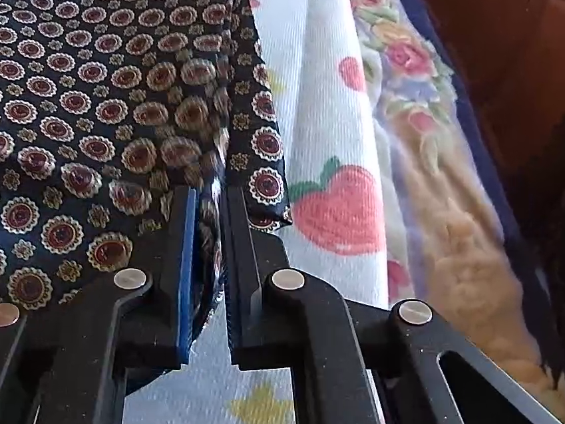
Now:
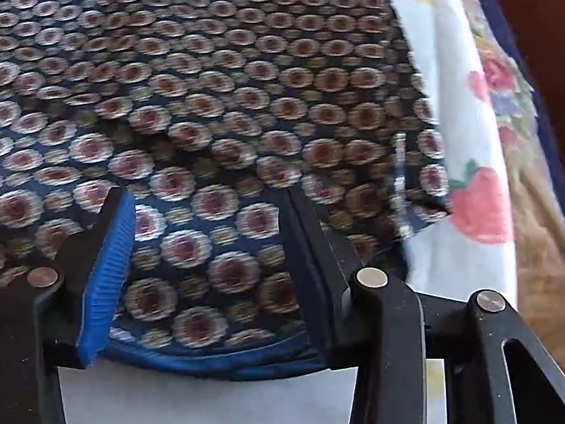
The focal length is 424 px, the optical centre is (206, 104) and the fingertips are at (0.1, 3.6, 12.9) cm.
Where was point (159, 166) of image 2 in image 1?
out of view
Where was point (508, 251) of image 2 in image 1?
[380, 260]
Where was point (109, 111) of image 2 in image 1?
out of view
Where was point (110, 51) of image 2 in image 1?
out of view
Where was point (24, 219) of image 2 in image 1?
out of view
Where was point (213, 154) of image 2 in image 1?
[19, 164]
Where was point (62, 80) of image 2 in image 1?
out of view
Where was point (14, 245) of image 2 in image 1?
out of view
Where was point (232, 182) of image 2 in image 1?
[40, 192]
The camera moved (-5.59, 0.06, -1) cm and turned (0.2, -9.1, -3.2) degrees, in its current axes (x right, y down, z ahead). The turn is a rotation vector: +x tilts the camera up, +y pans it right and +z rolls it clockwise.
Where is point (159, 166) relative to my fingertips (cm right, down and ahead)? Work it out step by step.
In image 1: out of view, so can't triangulate
Depth by eye ≈ 19.8 cm
Right of the camera = (x - centre x) * depth / focal length = (159 - 206) * 19.8 / 424 = -2.2 cm
Down from the camera = (y - centre y) * depth / focal length = (166 - 104) * 19.8 / 424 = 2.9 cm
From the fingertips = (right, down, depth) - fingertips = (-2.2, 2.9, 19.8) - (0.1, 3.6, 12.9) = (-2.3, -0.7, 6.9) cm
Between the fingers? no
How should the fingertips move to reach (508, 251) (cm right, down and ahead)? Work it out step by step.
In image 1: (380, 260)
Lens distortion: too large to triangulate
Depth by eye ≈ 16.8 cm
Right of the camera ≈ 15.6 cm
Down from the camera ≈ 7.6 cm
From the fingertips = (right, down, depth) - fingertips = (15.6, 7.6, 16.8) - (0.1, 3.6, 12.9) = (15.5, 4.0, 3.9) cm
Between the fingers? no
